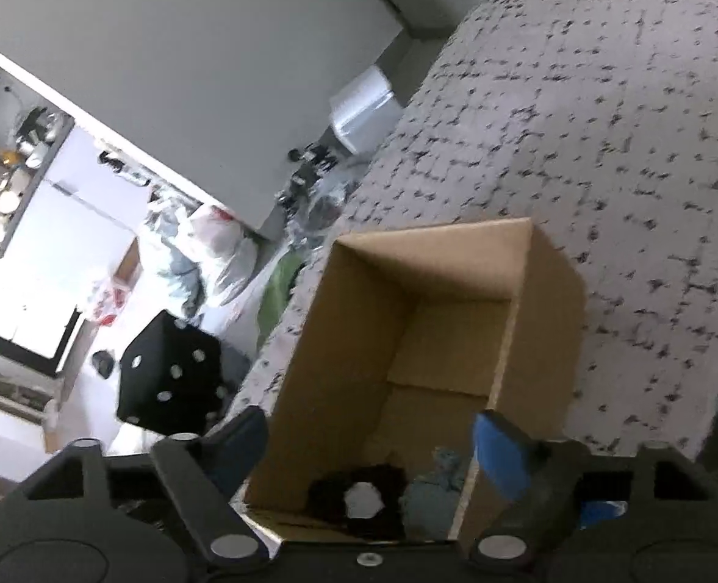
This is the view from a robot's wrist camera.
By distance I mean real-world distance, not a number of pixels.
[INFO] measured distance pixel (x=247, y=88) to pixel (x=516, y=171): 42 in
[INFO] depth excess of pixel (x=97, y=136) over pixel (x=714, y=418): 42 in
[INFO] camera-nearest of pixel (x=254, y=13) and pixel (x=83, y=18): pixel (x=83, y=18)
